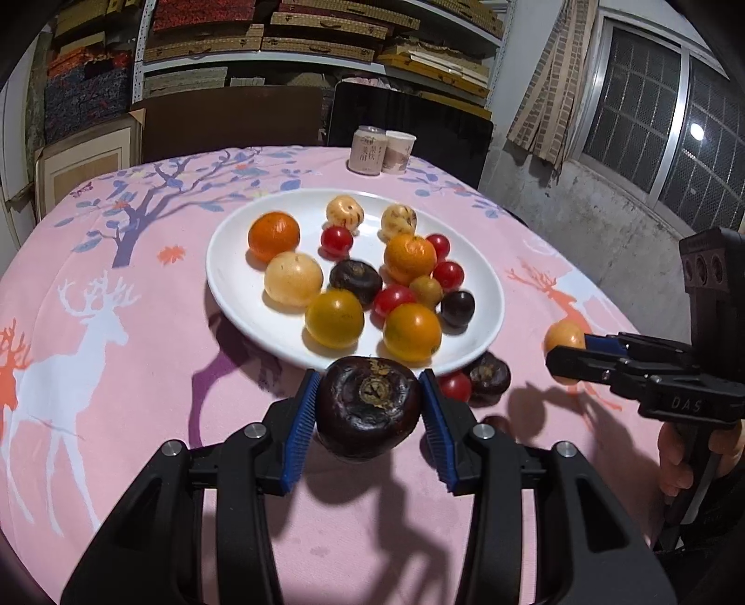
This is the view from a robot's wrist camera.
1. How wide is the dark purple round fruit, for grasping purposes?
[A] 60 mm
[B] 40 mm
[C] 129 mm
[D] 88 mm
B
